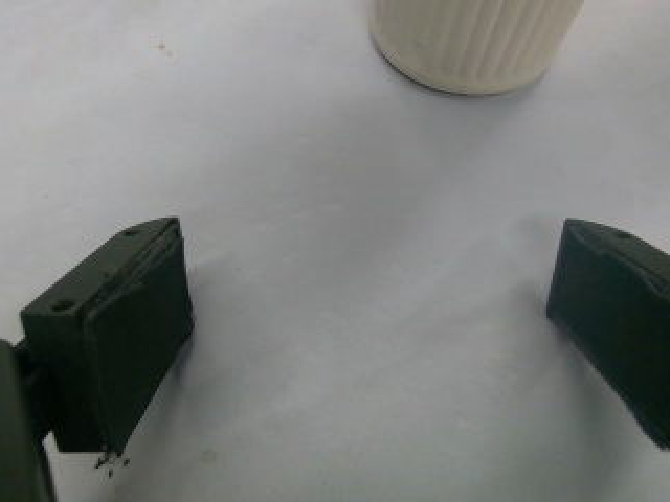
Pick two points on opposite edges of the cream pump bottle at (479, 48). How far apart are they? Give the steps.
Actual span: about 5.0 cm
Edge pixels: (377, 48), (557, 48)
Span in the image = 557 - 377 = 180 px
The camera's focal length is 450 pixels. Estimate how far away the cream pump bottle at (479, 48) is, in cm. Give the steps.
Distance from the camera = focal length * actual span / span in the image = 450 * 5.0 / 180 = 12.5 cm
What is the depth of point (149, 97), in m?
0.127
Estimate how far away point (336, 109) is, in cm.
12.6
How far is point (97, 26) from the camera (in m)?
0.138
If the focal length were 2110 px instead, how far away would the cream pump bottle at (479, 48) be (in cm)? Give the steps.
Distance from the camera = focal length * actual span / span in the image = 2110 * 5.0 / 180 = 58.6 cm
